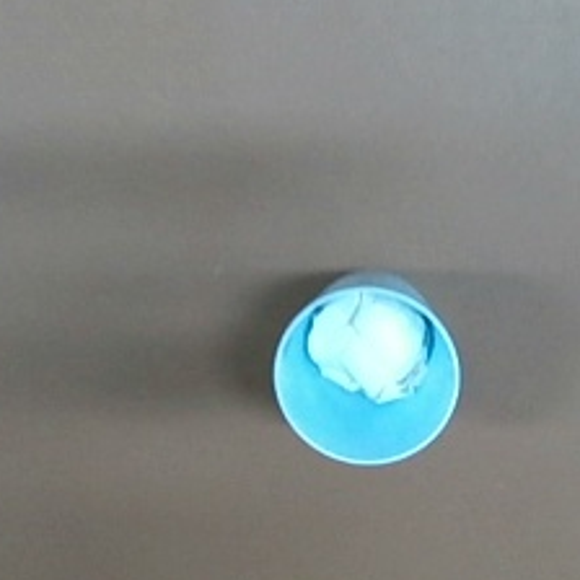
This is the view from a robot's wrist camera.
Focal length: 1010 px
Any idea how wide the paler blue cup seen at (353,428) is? 8.6 cm wide.
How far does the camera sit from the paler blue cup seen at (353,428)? Depth: 44.5 cm.
